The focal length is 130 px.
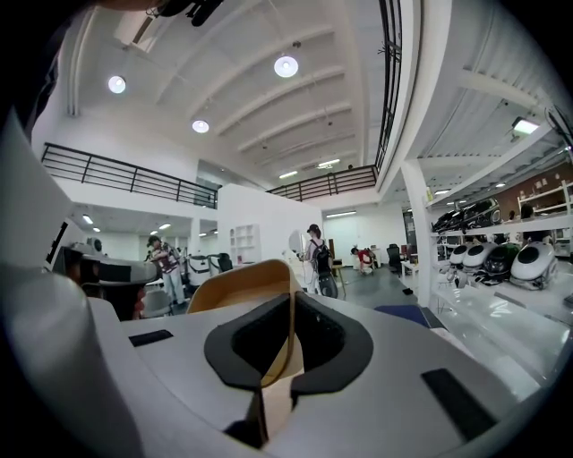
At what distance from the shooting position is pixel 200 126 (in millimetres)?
3249

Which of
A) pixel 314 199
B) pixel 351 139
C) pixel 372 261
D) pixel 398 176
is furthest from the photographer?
pixel 351 139

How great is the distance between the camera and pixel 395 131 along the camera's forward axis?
1.456 metres

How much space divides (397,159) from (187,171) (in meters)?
6.283

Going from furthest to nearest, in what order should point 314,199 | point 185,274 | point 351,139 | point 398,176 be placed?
point 351,139 → point 314,199 → point 185,274 → point 398,176

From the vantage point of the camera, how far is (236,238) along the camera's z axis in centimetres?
402.9

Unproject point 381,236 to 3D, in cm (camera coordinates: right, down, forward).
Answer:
(348.3, 33.6, 455.0)

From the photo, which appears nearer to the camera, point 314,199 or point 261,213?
point 261,213

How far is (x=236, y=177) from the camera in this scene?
677.0 cm

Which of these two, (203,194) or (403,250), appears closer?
(403,250)

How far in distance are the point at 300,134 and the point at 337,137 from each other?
177.6cm

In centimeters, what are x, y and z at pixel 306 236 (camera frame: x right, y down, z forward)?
(41.1, 21.9, 331.3)

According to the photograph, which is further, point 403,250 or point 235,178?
point 235,178

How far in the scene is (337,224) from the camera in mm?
5341

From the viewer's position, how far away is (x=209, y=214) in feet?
15.542

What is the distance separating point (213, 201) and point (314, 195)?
13.864 feet

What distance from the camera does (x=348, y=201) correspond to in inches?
169.94

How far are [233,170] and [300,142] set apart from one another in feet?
11.796

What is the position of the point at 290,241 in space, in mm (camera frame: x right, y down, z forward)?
(12, 346, 3483)

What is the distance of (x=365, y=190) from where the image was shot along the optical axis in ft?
13.411

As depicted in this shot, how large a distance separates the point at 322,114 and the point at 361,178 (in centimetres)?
303.2

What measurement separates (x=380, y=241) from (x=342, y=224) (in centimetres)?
160.8

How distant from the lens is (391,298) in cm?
206.1
